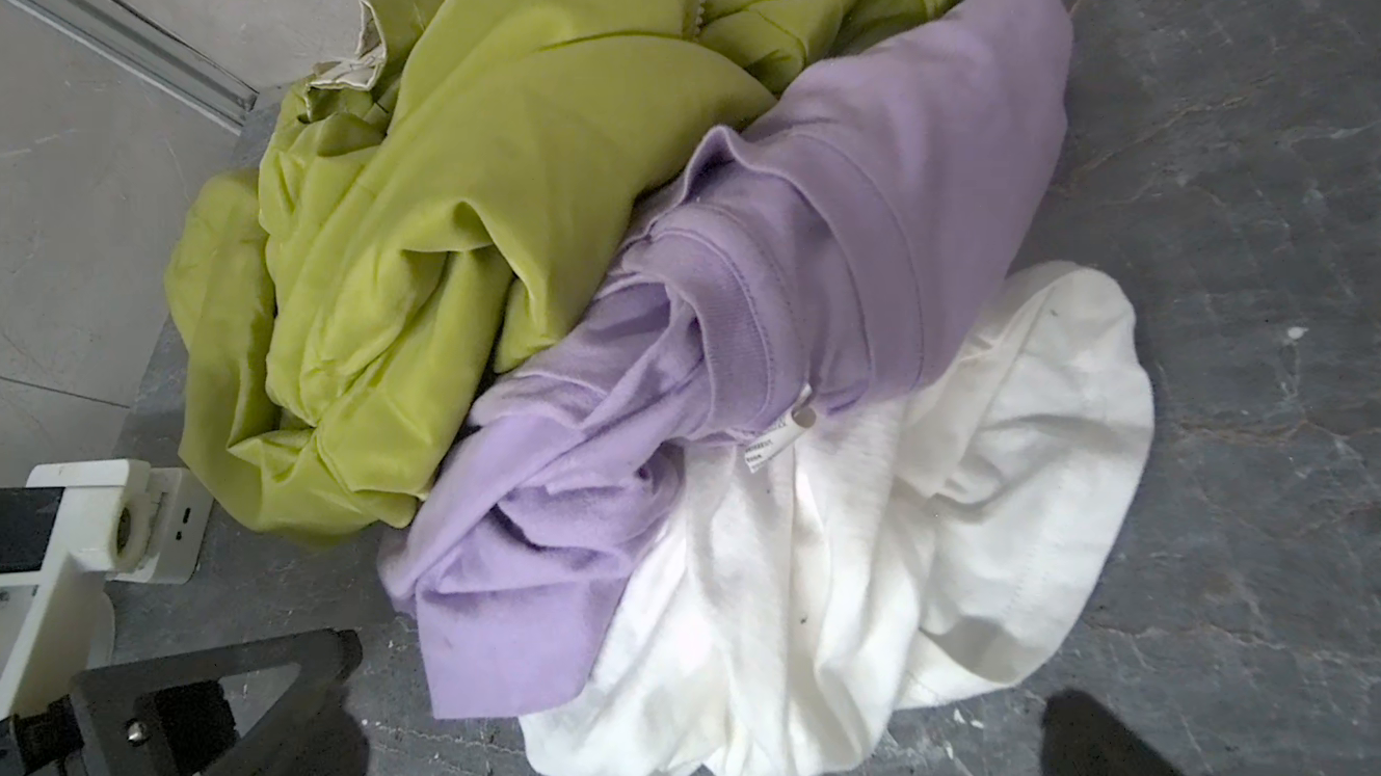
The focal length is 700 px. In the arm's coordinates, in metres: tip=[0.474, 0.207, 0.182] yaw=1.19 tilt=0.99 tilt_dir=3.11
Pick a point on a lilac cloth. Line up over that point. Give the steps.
Lilac cloth: pixel (820, 256)
Going straight down, the gripper lands at: (925, 685)
Error right in the picture ≈ 0.003 m
Error up in the picture ≈ 0.101 m
Picture right, in the arm's axes = (cos(yaw), sin(yaw)) = (cos(1.19), sin(1.19)) = (0.372, 0.928)
Picture up, in the arm's axes = (-sin(yaw), cos(yaw)) = (-0.928, 0.372)
Move = error right × picture right + error up × picture up = 0.003 × (0.372, 0.928) + 0.101 × (-0.928, 0.372) = (-0.093, 0.040) m
Goal = tip + move = (0.474, 0.207) + (-0.093, 0.040) = (0.381, 0.247) m
Distance to move = √((-0.093)² + 0.040²) = 0.101 m
Lined up before the move (within 0.02 m)? 0.101 ≥ 0.02, so no
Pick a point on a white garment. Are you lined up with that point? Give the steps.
White garment: pixel (848, 585)
Going straight down, the gripper lands at: (925, 685)
Error right in the picture ≈ -0.012 m
Error up in the picture ≈ 0.025 m
Picture right, in the arm's axes = (cos(yaw), sin(yaw)) = (cos(1.19), sin(1.19)) = (0.372, 0.928)
Picture up, in the arm's axes = (-sin(yaw), cos(yaw)) = (-0.928, 0.372)
Move = error right × picture right + error up × picture up = -0.012 × (0.372, 0.928) + 0.025 × (-0.928, 0.372) = (-0.028, -0.002) m
Goal = tip + move = (0.474, 0.207) + (-0.028, -0.002) = (0.446, 0.205) m
Distance to move = √((-0.028)² + (-0.002)²) = 0.028 m
Lined up (within 0.02 m)? 0.028 ≥ 0.02, so no
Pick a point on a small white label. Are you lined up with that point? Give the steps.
Small white label: pixel (799, 416)
Going straight down, the gripper lands at: (925, 685)
Error right in the picture ≈ -0.010 m
Error up in the picture ≈ 0.063 m
Picture right, in the arm's axes = (cos(yaw), sin(yaw)) = (cos(1.19), sin(1.19)) = (0.372, 0.928)
Picture up, in the arm's axes = (-sin(yaw), cos(yaw)) = (-0.928, 0.372)
Move = error right × picture right + error up × picture up = -0.010 × (0.372, 0.928) + 0.063 × (-0.928, 0.372) = (-0.062, 0.014) m
Goal = tip + move = (0.474, 0.207) + (-0.062, 0.014) = (0.412, 0.221) m
Distance to move = √((-0.062)² + 0.014²) = 0.064 m
Lined up (within 0.02 m)? 0.064 ≥ 0.02, so no
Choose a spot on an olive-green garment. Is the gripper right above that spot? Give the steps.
Olive-green garment: pixel (377, 269)
Going straight down, the gripper lands at: (925, 685)
Error right in the picture ≈ -0.121 m
Error up in the picture ≈ 0.108 m
Picture right, in the arm's axes = (cos(yaw), sin(yaw)) = (cos(1.19), sin(1.19)) = (0.372, 0.928)
Picture up, in the arm's axes = (-sin(yaw), cos(yaw)) = (-0.928, 0.372)
Move = error right × picture right + error up × picture up = -0.121 × (0.372, 0.928) + 0.108 × (-0.928, 0.372) = (-0.145, -0.072) m
Goal = tip + move = (0.474, 0.207) + (-0.145, -0.072) = (0.329, 0.135) m
Distance to move = √((-0.145)² + (-0.072)²) = 0.162 m
Lined up (within 0.02 m)? 0.162 ≥ 0.02, so no
